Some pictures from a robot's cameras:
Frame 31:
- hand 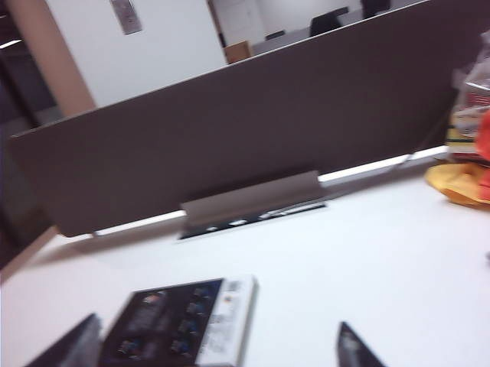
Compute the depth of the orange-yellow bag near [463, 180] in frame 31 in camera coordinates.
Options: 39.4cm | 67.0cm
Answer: 67.0cm
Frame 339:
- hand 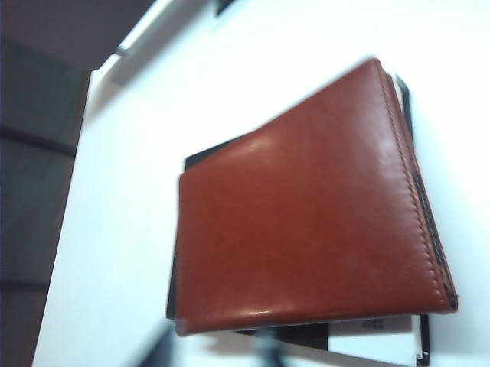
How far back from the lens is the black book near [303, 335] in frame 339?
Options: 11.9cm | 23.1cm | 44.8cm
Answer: 23.1cm
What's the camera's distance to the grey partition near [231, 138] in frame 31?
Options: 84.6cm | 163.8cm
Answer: 84.6cm
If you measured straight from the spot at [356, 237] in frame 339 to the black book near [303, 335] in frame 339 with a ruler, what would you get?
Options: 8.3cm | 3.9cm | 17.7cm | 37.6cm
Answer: 8.3cm
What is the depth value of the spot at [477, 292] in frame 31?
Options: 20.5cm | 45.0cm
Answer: 45.0cm
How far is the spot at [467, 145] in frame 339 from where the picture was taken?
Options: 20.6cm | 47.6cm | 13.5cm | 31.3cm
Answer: 20.6cm
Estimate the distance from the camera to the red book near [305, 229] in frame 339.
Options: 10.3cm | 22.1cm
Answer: 22.1cm
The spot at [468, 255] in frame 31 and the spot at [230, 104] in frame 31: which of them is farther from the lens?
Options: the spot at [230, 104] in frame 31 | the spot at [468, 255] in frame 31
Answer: the spot at [230, 104] in frame 31
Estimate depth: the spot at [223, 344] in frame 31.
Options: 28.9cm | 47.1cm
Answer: 47.1cm
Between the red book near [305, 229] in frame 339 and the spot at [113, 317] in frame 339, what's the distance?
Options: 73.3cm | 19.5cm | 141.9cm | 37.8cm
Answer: 37.8cm
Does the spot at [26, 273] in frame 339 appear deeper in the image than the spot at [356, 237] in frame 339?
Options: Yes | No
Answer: Yes
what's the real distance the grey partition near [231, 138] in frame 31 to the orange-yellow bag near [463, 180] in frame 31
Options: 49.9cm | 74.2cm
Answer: 49.9cm
